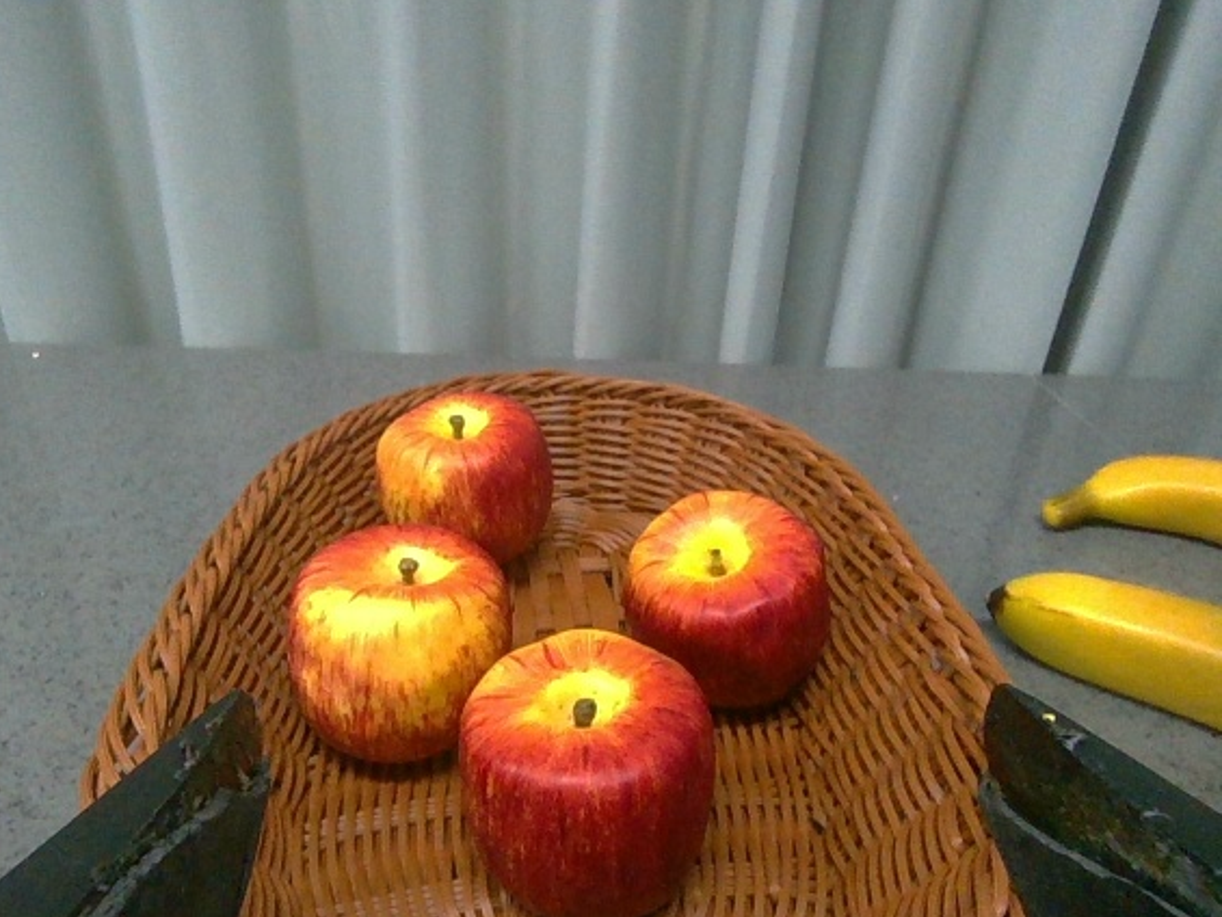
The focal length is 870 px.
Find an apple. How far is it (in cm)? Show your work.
Position in the image: (585, 745)
Opposite edges: (463, 777), (714, 777)
Apparent size = 714 - 463 = 251 px
True size ≈ 6.2 cm
Distance from the camera = focal length × true size / apparent size = 870 × 6.2 / 251 = 21.5 cm
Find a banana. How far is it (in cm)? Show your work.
Position in the image: (1138, 641)
Opposite edges: (1097, 683), (1133, 584)
Apparent size = √((1133 - 1097)² + (683 - 584)²) = 105 px
True size ≈ 4.0 cm
Distance from the camera = focal length × true size / apparent size = 870 × 4.0 / 105 = 33.1 cm
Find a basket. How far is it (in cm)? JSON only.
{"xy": [848, 896], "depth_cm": 22.7}
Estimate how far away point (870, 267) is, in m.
0.61
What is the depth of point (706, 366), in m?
0.64
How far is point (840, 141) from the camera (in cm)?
58.4
